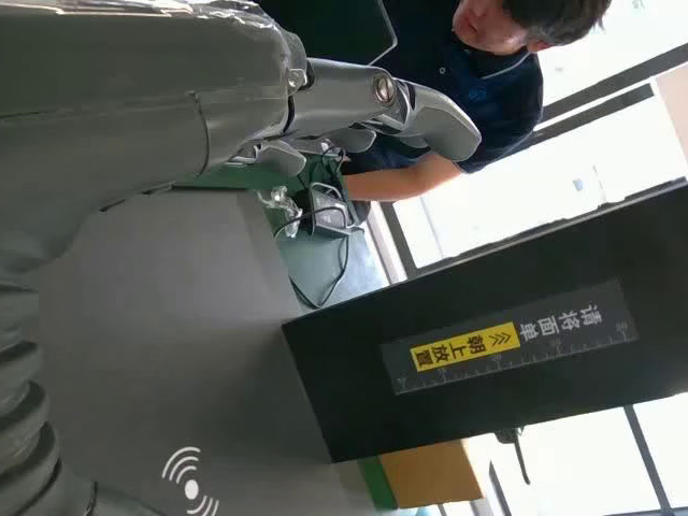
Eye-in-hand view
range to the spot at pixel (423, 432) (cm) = 40.2
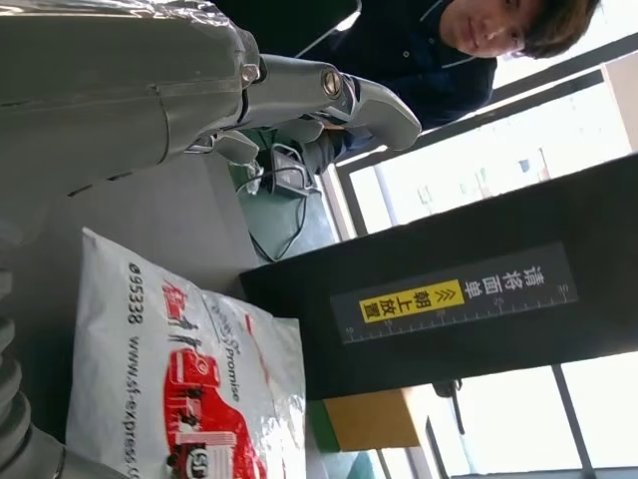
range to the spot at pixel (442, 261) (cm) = 36.1
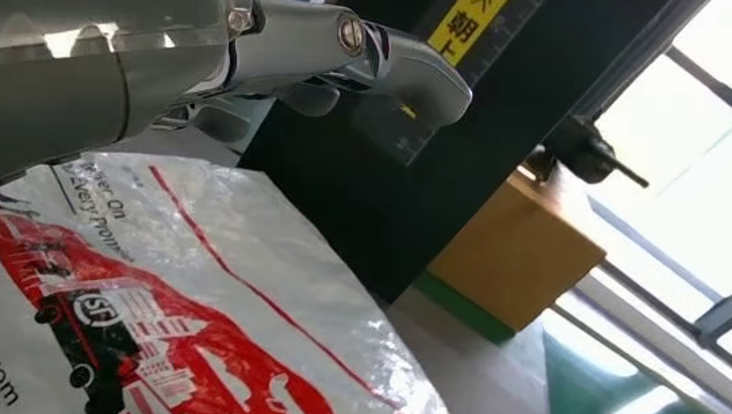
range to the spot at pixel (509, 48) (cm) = 32.7
